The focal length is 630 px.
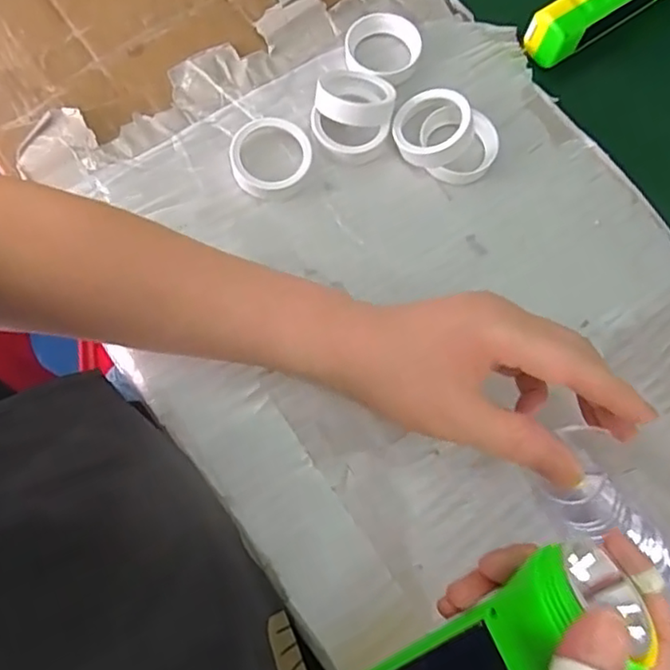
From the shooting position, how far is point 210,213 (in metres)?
0.40

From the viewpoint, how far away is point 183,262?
311 millimetres

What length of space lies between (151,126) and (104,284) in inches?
6.31

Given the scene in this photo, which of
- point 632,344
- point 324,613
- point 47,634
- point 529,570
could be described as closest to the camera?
point 47,634

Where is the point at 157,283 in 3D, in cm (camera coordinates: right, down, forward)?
(-8.6, -2.5, 30.6)

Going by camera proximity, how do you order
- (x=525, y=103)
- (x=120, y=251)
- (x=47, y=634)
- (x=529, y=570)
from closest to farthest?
(x=47, y=634) → (x=529, y=570) → (x=120, y=251) → (x=525, y=103)

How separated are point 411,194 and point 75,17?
10.41 inches

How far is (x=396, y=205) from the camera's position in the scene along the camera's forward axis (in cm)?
40.8

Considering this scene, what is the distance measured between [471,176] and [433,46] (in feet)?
0.34

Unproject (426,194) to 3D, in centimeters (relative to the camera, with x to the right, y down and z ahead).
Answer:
(6.0, -9.2, 40.7)

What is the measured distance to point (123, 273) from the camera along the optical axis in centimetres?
30.4

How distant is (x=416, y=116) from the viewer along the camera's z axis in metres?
0.41

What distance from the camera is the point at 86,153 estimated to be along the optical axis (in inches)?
15.93

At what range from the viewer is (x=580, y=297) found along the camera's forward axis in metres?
0.39

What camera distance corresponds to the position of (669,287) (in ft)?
1.27

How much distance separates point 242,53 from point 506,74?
18.3 cm

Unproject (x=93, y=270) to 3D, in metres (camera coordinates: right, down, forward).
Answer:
(-0.115, -0.031, 0.303)

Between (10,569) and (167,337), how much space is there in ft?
0.51

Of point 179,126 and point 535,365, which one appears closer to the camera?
point 535,365

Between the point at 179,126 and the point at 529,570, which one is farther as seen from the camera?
the point at 179,126

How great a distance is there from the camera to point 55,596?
0.18 metres

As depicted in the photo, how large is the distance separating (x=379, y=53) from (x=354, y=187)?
0.11 meters

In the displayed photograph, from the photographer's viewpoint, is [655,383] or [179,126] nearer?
[655,383]
